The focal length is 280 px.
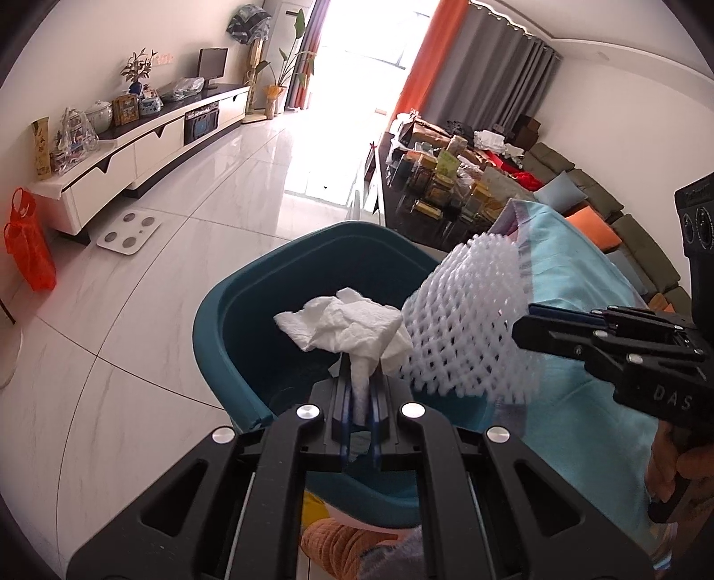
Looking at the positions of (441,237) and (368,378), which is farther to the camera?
(441,237)

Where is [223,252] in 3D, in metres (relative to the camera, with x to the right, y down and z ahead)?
(-0.571, -0.143, 1.027)

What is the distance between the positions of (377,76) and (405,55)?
0.480 m

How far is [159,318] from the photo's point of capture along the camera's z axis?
73.7 centimetres

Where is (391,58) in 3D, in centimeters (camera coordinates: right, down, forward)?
(37.2, -289.4, 256.9)

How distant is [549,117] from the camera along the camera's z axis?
2.416 meters

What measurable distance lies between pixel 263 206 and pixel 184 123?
83.4cm

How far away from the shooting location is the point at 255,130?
2039mm

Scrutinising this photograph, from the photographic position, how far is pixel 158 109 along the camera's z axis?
977 mm

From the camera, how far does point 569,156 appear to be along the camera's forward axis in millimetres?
2132

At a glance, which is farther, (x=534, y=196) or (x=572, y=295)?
(x=534, y=196)

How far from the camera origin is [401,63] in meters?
2.612

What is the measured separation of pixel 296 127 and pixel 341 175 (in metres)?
1.042

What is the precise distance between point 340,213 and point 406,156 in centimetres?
54.2

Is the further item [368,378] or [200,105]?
[200,105]

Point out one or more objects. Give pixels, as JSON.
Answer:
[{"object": "teal bin", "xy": [232, 321]}, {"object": "white crumpled tissue", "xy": [344, 324]}, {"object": "white foam net", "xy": [469, 321]}]

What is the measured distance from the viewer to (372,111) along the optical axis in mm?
3141

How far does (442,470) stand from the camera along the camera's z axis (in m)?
0.051
